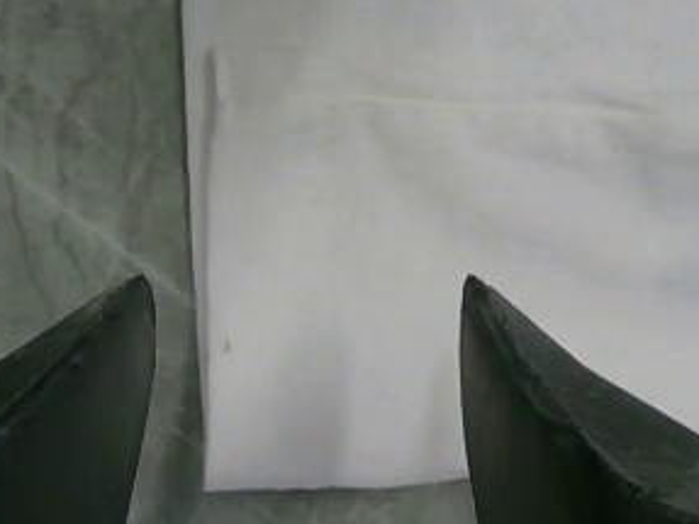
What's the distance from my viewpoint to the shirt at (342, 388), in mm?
~216 mm
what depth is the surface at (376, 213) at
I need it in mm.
~213 mm
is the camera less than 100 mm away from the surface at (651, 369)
no
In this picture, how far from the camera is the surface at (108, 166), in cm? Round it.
~20 cm
